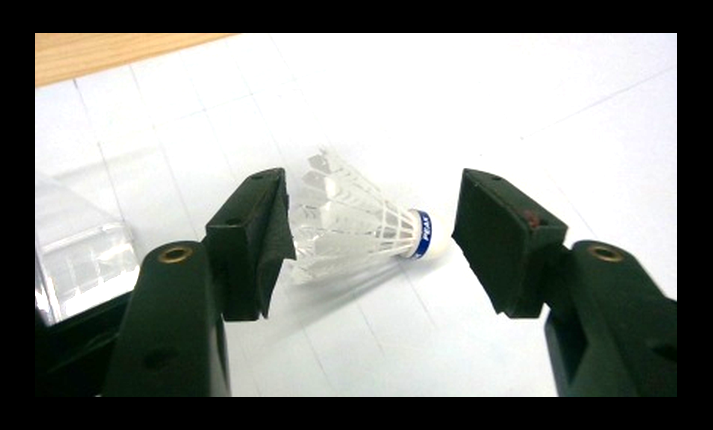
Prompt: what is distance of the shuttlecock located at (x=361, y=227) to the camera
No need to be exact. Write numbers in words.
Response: one hundred thirty-nine millimetres

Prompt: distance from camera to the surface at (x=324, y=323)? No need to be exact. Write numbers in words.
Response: one hundred sixty-seven millimetres

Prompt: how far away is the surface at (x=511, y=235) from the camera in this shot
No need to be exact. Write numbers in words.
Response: eighty-two millimetres

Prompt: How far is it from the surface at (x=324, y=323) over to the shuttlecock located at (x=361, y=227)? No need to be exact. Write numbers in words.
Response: sixty millimetres

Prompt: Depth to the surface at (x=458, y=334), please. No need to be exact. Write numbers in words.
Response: one hundred seventy-three millimetres

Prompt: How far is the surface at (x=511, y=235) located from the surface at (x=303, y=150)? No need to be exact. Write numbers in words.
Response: one hundred forty-three millimetres

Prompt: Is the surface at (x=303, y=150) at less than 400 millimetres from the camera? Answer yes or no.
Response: yes

